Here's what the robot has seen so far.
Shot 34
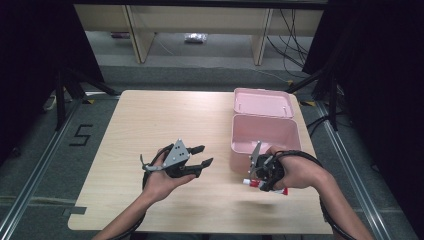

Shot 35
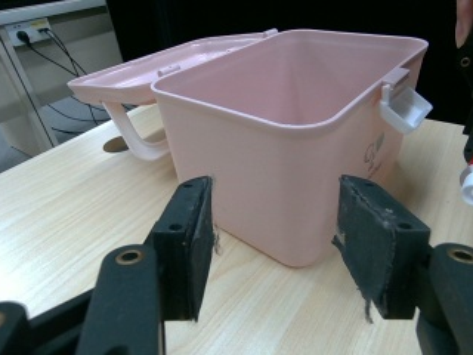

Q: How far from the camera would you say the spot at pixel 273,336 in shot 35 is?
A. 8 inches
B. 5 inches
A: A
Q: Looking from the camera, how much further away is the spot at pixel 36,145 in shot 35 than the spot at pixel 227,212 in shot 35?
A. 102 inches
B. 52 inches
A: B
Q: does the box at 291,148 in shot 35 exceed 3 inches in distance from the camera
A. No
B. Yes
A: B
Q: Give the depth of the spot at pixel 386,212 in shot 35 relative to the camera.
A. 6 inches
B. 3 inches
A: B
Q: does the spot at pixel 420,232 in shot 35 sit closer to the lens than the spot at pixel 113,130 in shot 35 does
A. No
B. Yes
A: B
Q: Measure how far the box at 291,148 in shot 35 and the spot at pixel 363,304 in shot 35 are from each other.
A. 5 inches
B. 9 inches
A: A
